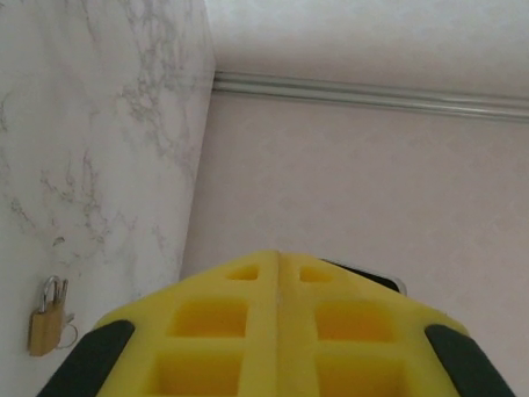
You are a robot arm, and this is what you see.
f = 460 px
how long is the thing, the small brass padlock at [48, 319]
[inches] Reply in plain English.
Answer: The true length of the small brass padlock at [48, 319], not its pixel size, is 1.7 in.
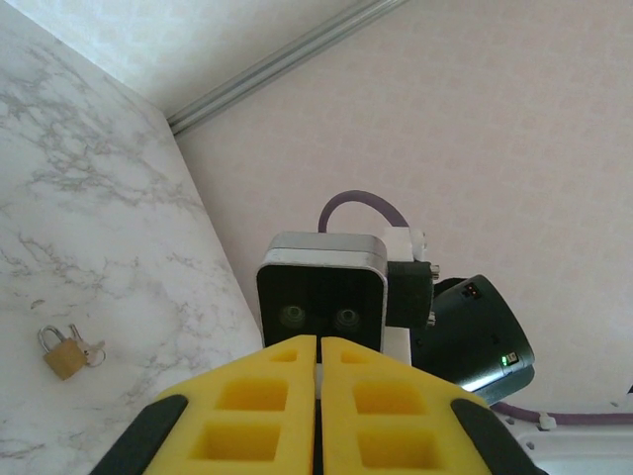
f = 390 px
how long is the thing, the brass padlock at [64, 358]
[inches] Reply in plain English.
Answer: The true length of the brass padlock at [64, 358], not its pixel size, is 1.7 in.
